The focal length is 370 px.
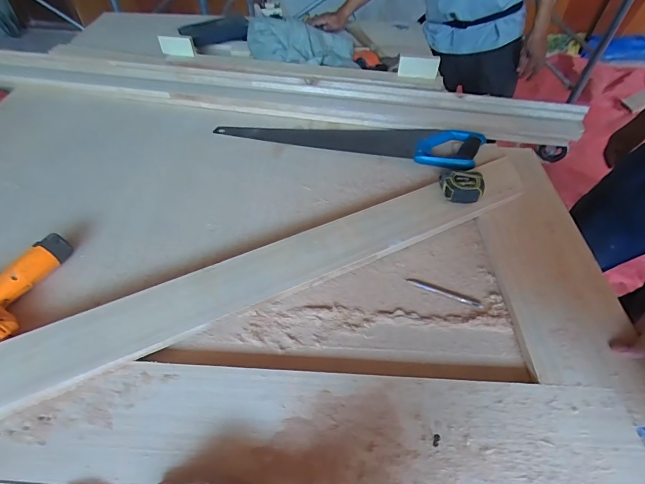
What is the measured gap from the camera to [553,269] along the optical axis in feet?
2.128

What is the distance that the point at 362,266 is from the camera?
63.5cm

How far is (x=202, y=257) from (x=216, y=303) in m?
0.132

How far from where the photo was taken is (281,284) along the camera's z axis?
1.907 feet

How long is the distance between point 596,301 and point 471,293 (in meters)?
0.192

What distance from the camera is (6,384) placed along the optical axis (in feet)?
1.512

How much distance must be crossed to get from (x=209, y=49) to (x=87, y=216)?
2.374 ft

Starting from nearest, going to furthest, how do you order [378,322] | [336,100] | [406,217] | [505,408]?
[505,408], [378,322], [406,217], [336,100]

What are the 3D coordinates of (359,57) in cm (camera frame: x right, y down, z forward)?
(10.3, -53.2, 107.9)

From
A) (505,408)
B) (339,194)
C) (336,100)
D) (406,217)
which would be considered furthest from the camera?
(336,100)

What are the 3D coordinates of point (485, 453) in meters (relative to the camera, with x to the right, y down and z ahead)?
(0.193, 0.253, 0.453)

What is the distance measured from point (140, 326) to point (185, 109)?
62.5cm

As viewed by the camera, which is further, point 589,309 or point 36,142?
point 36,142

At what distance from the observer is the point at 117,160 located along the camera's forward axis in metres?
0.786

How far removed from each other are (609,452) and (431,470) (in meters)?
0.219

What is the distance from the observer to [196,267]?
65.0 cm

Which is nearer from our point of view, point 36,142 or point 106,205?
point 106,205

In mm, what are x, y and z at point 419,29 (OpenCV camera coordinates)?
(338, -746, 1324)

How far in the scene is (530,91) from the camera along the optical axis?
2.373 m

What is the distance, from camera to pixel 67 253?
61.3cm

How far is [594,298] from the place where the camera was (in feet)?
2.015

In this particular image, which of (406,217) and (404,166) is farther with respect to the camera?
(404,166)

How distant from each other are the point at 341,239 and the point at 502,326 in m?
0.283
